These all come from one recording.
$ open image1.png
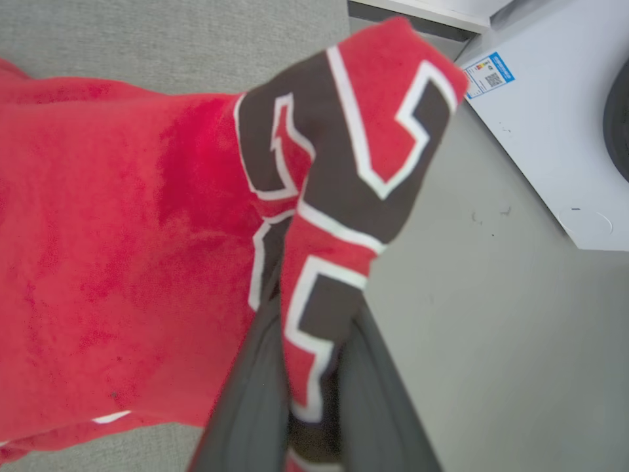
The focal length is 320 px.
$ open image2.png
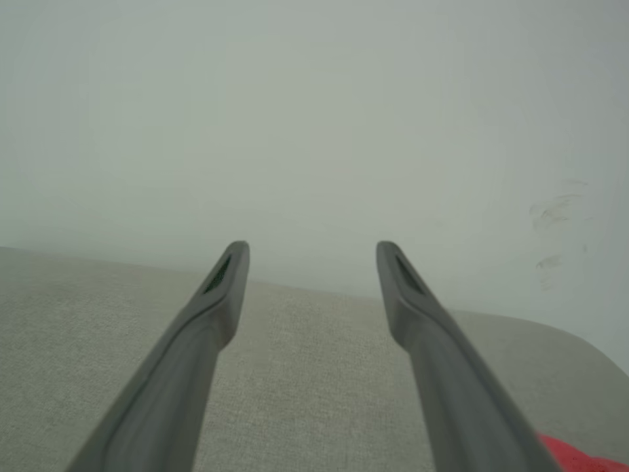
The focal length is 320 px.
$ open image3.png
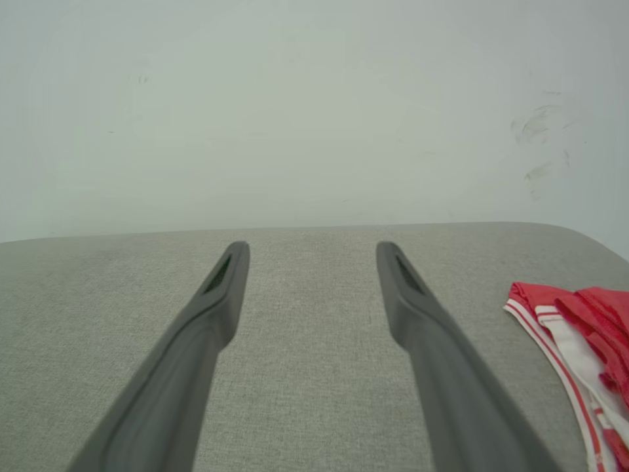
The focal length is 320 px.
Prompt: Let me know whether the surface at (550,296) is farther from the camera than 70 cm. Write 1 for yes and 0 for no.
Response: 0

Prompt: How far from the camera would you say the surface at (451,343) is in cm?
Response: 7.1 cm, roughly.

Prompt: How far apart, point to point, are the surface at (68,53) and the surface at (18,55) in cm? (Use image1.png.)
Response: Straight line: 2.0 cm.

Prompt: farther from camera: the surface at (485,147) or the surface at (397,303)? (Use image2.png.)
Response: That's the surface at (485,147).

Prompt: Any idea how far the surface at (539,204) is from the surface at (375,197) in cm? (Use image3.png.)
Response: Around 33.1 cm, point to point.

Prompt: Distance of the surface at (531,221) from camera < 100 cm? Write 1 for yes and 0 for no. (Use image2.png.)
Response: 1

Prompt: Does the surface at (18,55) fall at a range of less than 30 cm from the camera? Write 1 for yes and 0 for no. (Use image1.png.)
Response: 1

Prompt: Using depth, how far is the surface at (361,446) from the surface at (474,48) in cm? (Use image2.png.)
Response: approx 54.2 cm

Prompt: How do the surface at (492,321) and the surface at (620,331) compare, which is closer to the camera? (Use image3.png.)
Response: It's the surface at (620,331).

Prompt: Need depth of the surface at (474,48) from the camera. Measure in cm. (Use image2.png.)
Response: The depth is 47.5 cm.

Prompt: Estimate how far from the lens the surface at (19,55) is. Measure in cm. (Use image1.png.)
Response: 13.3 cm from the camera.

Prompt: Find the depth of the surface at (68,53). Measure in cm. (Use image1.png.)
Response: Approximately 14.2 cm.

